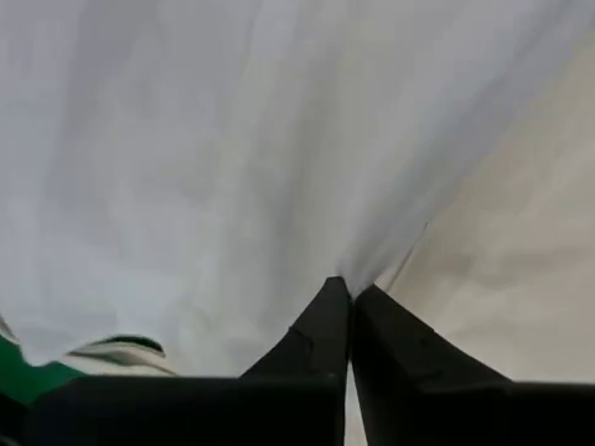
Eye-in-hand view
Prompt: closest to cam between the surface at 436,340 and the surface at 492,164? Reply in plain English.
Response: The surface at 436,340 sits closer.

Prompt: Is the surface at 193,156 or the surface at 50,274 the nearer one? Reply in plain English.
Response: The surface at 193,156 is closer.

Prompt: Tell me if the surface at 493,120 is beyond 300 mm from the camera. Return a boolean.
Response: False

